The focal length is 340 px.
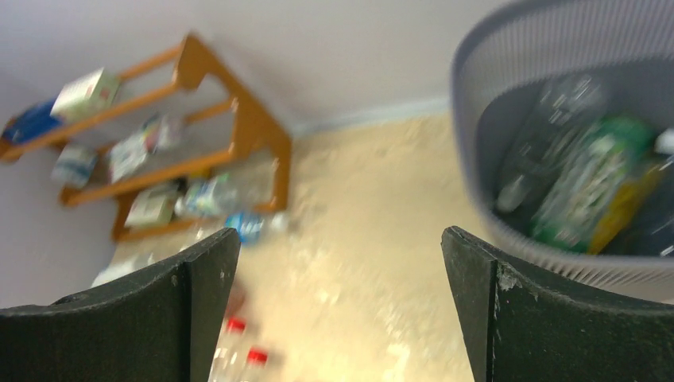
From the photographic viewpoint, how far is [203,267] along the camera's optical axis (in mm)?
111

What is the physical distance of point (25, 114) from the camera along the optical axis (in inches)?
25.49

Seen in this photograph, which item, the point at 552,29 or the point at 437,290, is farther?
the point at 437,290

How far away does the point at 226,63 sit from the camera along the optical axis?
2.022 feet

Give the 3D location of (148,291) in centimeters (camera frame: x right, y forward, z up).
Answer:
(-4.6, 8.1, -2.3)

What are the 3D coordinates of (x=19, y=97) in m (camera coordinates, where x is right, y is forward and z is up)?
(-0.698, 0.730, 0.211)

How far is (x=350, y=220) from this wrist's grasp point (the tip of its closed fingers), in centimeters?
48.0

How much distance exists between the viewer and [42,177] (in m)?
0.742

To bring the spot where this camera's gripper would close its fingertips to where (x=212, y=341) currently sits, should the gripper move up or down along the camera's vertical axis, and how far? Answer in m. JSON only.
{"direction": "down", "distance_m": 0.036}

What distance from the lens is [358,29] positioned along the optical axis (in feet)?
1.742

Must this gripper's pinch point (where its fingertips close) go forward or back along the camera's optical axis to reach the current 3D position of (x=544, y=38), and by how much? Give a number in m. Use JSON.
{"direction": "forward", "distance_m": 0.184}

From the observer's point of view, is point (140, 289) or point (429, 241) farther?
point (429, 241)

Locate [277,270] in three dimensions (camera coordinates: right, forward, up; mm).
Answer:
(-124, 648, -140)

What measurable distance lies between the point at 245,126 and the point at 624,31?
0.536m

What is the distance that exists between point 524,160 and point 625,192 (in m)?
0.109

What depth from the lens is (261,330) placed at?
60.7 centimetres

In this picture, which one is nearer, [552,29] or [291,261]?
[552,29]

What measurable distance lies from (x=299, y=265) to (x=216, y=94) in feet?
1.167

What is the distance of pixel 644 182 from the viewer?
0.371m

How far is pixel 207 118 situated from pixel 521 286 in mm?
687

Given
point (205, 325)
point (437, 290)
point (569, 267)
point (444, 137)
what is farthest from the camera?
point (444, 137)

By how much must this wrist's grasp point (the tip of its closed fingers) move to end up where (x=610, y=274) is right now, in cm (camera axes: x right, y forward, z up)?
(16.2, 5.3, -3.2)

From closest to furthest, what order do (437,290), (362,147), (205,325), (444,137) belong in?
1. (205,325)
2. (437,290)
3. (444,137)
4. (362,147)

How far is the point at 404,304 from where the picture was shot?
0.528 m

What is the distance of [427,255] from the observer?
0.545m

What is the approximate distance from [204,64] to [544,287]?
1.921 feet

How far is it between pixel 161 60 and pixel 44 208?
0.478m
